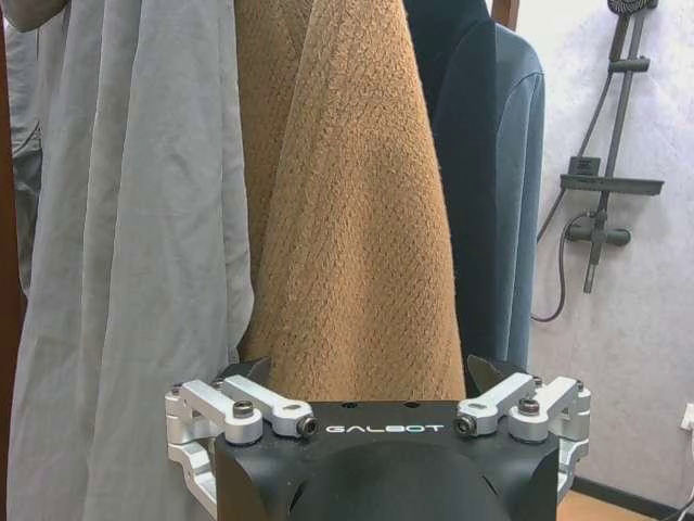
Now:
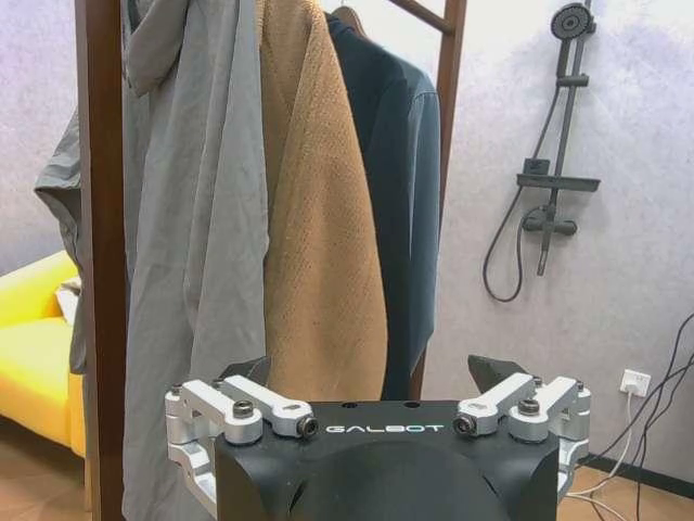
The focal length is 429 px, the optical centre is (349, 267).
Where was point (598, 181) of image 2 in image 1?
[660, 183]
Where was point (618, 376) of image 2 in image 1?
[679, 410]
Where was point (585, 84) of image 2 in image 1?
[644, 68]
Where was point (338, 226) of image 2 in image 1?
[391, 273]
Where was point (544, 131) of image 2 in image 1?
[593, 125]
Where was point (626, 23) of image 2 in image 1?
out of view
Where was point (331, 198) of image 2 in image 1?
[377, 218]
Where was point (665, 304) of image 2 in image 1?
out of view
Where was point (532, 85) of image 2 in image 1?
[579, 71]
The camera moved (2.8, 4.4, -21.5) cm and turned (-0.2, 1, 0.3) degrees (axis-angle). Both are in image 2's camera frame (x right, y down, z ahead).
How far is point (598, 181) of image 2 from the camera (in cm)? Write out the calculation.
Same point in image 1: (660, 183)
Lens distortion: small
Corrected for the turn = (660, 183) rotated by (0.2, -1, -0.3) degrees = (648, 181)
Disparity in x = 648 - 598 = 50 px
Pixels from centre = 648 - 349 = 299 px
Depth = (focal length * move right - pixels from centre * move ahead) / disparity = (429 * 2.8 - 299 * (-21.5)) / 50 = (1201.2 - (-6428.5)) / 50 = 7629.7 / 50 = 152.6 cm
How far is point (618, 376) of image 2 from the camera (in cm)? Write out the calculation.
Same point in image 1: (679, 410)
Lens distortion: small
Corrected for the turn = (679, 410) rotated by (0.2, -1, -0.3) degrees = (668, 405)
Disparity in x = 668 - 618 = 50 px
Pixels from centre = 668 - 349 = 319 px
Depth = (focal length * move right - pixels from centre * move ahead) / disparity = (429 * 2.8 - 319 * (-21.5)) / 50 = (1201.2 - (-6858.5)) / 50 = 8059.7 / 50 = 161.2 cm
